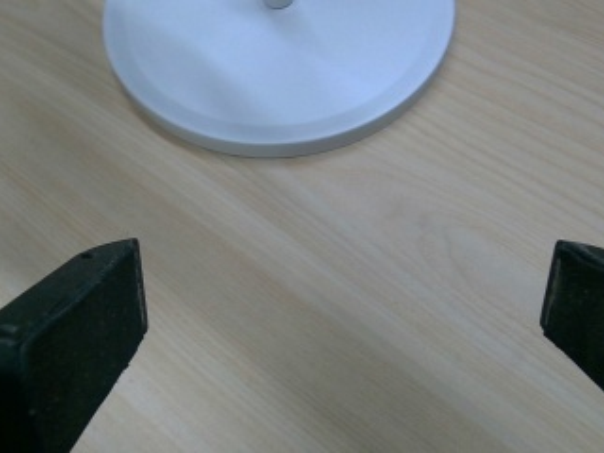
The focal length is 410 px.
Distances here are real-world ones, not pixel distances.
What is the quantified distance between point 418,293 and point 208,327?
0.316ft

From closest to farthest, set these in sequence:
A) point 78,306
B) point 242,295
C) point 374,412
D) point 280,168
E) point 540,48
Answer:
1. point 78,306
2. point 374,412
3. point 242,295
4. point 280,168
5. point 540,48

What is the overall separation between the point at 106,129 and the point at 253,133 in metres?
0.09

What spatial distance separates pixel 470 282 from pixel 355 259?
5.4cm

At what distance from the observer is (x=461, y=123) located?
22.0 cm

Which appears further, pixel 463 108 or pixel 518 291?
pixel 463 108

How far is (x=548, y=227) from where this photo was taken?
0.644ft

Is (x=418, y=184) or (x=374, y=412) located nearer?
(x=374, y=412)

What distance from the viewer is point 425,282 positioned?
189mm

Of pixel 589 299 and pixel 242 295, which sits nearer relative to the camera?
pixel 589 299

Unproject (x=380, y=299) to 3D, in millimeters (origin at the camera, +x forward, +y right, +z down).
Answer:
(187, 36, 33)

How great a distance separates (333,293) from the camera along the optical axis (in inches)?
7.43

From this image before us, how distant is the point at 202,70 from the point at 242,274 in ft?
0.39

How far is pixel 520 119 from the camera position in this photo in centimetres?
21.9

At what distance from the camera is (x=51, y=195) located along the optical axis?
21.4cm

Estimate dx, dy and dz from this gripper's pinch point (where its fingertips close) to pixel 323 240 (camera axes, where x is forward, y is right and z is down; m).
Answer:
(0.086, 0.000, 0.000)

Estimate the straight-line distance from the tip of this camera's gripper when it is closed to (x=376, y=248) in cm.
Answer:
8.7

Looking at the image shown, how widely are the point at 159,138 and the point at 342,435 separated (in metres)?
0.17

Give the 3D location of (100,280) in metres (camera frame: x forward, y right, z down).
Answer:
(0.072, -0.035, 0.009)

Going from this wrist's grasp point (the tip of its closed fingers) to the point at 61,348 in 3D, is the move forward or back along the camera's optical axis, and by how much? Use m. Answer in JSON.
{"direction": "back", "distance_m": 0.051}

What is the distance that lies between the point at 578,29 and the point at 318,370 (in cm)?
24.9

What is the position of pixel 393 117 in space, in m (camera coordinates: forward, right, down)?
(0.218, 0.049, -0.058)

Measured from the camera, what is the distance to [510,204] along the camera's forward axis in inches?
7.92

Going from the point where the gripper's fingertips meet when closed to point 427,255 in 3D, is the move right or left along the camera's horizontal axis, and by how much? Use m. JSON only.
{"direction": "right", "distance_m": 0.049}

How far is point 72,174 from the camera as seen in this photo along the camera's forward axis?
0.715ft

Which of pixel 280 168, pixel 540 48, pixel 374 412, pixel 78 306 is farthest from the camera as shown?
pixel 540 48

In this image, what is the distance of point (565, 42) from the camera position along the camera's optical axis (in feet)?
0.78
